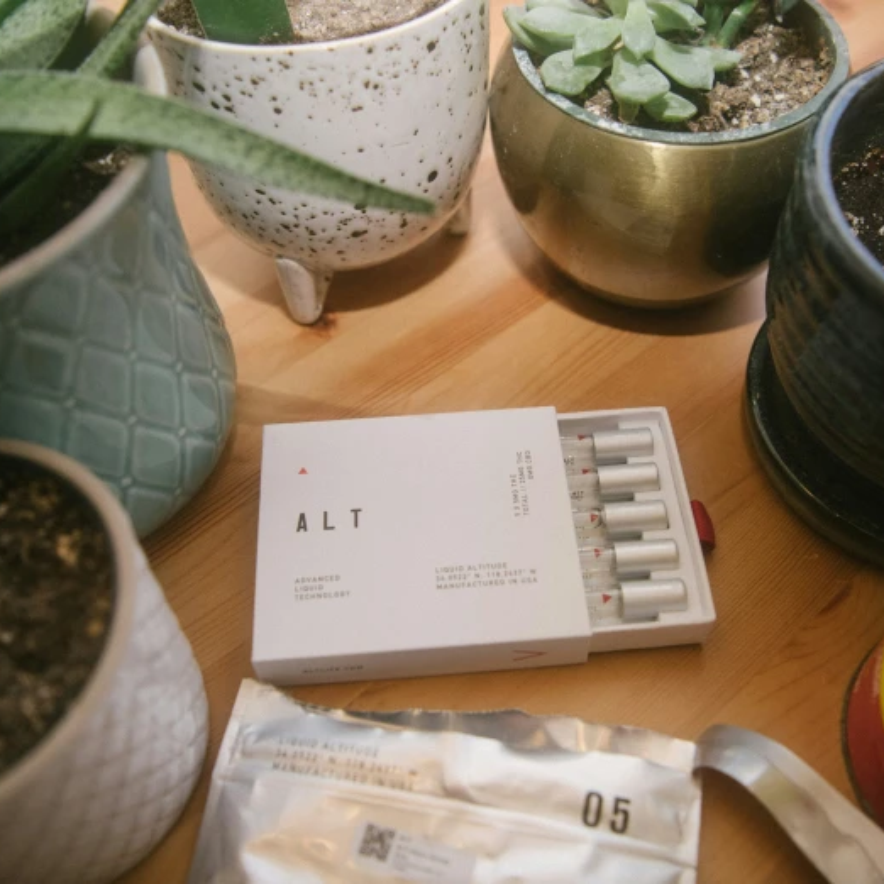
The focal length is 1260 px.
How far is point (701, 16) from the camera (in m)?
0.42
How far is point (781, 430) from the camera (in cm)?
38.9
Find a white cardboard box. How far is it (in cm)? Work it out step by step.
Location: (442, 547)
Opposite edges: (259, 558), (693, 534)
Span in the image = √((693 − 259)² + (558 − 534)²) = 435 px
True span ≈ 12.3 cm
Depth = focal length × true span ÷ span in the image = 1260 × 12.3 ÷ 435 = 35.6 cm
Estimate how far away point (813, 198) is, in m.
0.32
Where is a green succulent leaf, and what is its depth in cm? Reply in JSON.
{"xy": [158, 132], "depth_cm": 27.7}
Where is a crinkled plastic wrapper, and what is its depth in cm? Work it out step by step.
Location: (442, 798)
Opposite edges: (214, 793), (696, 803)
Span in the image = √((696 − 214)² + (803 − 793)²) = 482 px
True span ≈ 12.4 cm
Depth = focal length × true span ÷ span in the image = 1260 × 12.4 ÷ 482 = 32.4 cm
